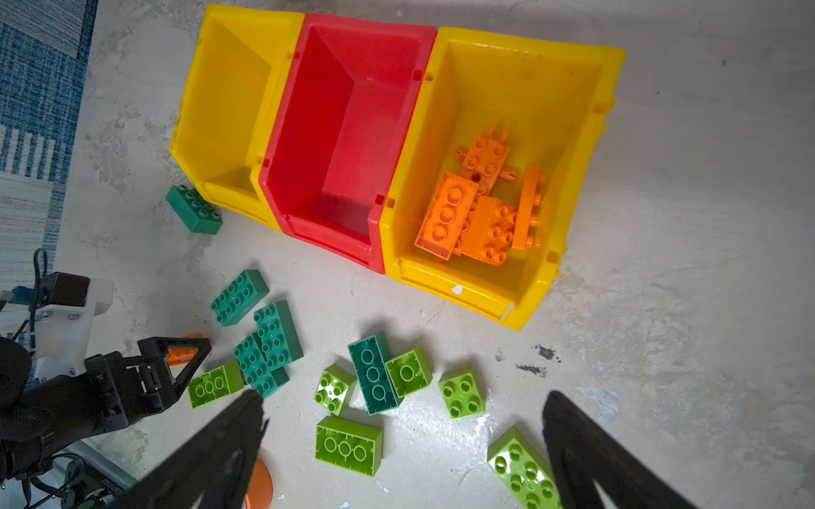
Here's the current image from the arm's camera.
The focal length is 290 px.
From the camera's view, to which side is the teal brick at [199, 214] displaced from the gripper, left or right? left
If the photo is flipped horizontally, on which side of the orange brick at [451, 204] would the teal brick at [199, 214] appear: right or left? right
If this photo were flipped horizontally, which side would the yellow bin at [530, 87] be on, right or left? left
